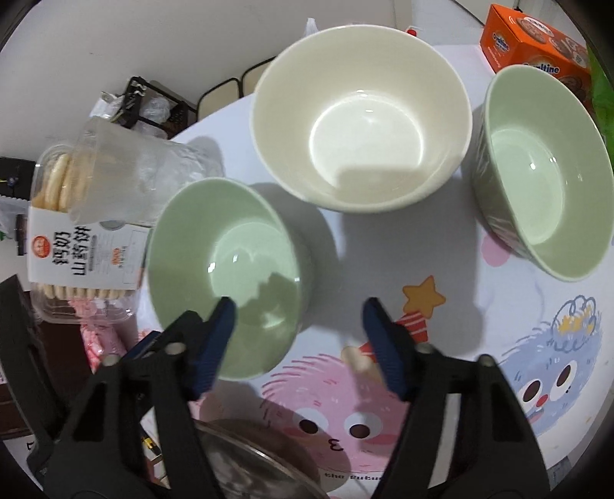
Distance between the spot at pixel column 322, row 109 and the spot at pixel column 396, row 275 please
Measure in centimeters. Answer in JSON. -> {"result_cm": 12.4}
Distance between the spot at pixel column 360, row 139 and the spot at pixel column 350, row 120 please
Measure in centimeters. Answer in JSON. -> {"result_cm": 1.7}
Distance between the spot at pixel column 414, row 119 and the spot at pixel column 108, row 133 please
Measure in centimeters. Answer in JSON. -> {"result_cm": 19.5}
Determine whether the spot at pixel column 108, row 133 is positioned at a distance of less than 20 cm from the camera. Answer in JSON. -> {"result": true}
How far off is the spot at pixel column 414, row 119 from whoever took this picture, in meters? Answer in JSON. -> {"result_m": 0.130}
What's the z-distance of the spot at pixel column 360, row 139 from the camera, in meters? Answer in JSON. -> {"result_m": 0.146}
